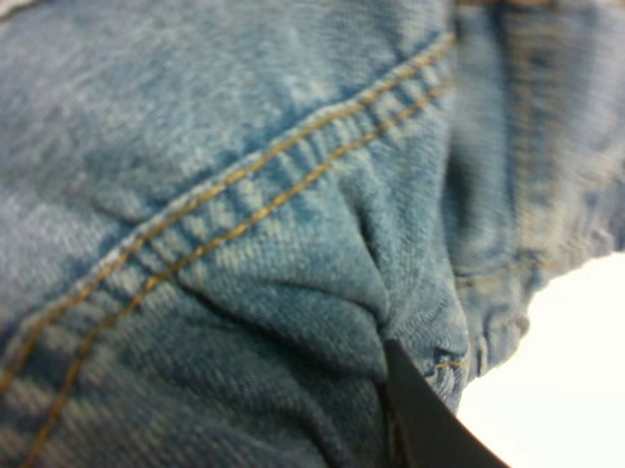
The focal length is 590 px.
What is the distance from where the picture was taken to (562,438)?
1.016 ft

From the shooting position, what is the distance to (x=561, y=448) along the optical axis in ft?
1.025

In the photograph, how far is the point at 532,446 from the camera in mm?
298

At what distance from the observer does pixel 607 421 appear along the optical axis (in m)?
0.327

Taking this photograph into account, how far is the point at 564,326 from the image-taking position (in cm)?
27.2

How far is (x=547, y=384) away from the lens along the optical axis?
0.283 m

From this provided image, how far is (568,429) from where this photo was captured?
309mm

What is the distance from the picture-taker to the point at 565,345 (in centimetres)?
27.9
